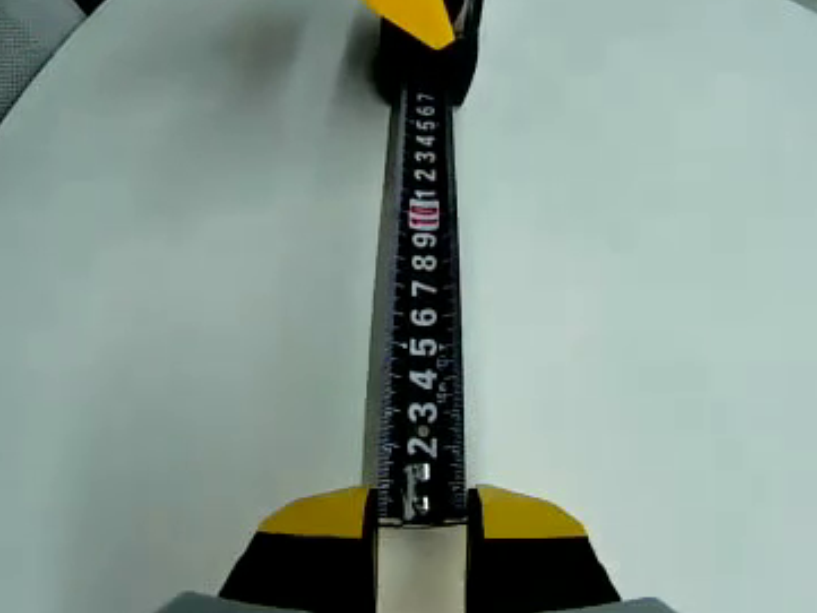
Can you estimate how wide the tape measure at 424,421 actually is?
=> Probably around 2.3 cm.
